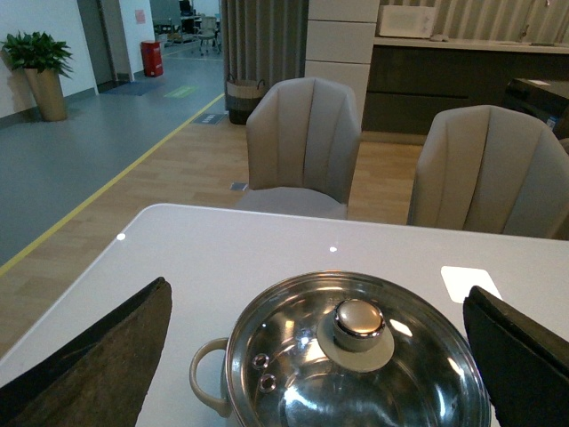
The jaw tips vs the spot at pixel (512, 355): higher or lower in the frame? The jaw tips are higher in the frame.
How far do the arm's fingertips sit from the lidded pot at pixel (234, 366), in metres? That's about 0.268 m.
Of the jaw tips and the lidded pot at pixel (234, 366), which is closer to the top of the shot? The jaw tips are closer to the top edge than the lidded pot at pixel (234, 366).
